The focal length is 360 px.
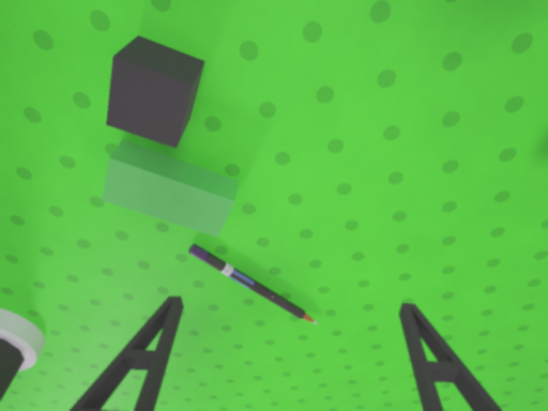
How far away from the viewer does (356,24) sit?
0.180 meters

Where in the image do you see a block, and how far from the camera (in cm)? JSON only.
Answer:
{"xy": [153, 90], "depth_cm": 16.7}

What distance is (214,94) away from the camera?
204 millimetres

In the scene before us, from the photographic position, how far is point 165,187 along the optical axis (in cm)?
21.8

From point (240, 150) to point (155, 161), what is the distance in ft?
0.169

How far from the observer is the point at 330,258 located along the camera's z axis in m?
0.284

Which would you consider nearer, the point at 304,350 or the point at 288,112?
the point at 288,112

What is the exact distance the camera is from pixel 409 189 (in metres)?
0.242

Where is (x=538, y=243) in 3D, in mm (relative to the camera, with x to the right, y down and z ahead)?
(197, 28, 269)

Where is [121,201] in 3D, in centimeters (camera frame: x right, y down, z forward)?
(-9.4, -0.2, 22.5)

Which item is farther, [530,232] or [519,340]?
[519,340]

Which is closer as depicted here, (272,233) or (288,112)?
(288,112)

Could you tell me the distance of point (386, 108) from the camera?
207mm

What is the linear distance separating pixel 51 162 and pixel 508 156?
288 mm

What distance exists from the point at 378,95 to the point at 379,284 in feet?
0.538

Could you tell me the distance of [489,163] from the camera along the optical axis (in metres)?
0.227

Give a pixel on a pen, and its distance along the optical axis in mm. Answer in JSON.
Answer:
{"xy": [247, 282], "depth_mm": 292}

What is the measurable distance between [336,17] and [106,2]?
11.2 cm

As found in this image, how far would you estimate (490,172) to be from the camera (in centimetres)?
23.2
